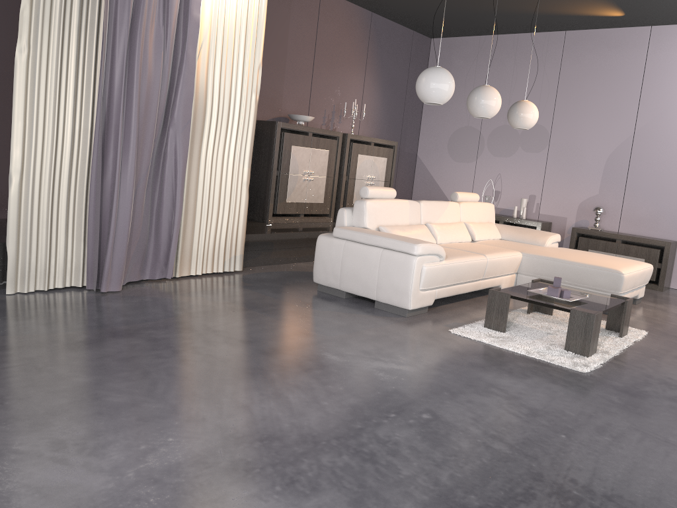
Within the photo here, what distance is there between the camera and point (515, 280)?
17.8 ft

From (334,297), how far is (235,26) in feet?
7.35

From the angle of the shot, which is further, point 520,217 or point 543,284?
point 520,217

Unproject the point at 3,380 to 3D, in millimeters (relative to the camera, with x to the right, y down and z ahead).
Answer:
(-1361, 632, 2380)

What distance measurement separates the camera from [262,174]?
6.27 m

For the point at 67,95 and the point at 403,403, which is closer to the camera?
the point at 403,403

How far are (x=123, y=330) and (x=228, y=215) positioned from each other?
1791 millimetres

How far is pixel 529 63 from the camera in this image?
25.6 ft

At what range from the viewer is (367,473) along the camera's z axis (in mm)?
1976

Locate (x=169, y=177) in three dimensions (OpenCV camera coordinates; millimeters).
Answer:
(-1210, -340, 4195)

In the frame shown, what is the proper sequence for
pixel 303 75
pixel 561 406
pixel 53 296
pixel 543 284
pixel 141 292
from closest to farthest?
pixel 561 406 → pixel 53 296 → pixel 141 292 → pixel 543 284 → pixel 303 75

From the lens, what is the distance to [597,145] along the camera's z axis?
7.27 metres

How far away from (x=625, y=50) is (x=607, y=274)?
350 cm

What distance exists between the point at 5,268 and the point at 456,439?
9.76 feet

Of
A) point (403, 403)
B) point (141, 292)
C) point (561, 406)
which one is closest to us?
point (403, 403)

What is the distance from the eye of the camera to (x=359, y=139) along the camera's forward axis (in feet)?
23.6

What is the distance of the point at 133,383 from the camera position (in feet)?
8.16

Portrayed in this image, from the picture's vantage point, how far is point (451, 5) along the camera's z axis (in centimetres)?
693

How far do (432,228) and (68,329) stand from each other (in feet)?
10.4

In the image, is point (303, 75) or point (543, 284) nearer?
point (543, 284)

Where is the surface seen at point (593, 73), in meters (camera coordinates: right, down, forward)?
(3.17, -1.89, 7.29)

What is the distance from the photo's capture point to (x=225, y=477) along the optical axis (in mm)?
1854

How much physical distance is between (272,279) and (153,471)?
3.05 m
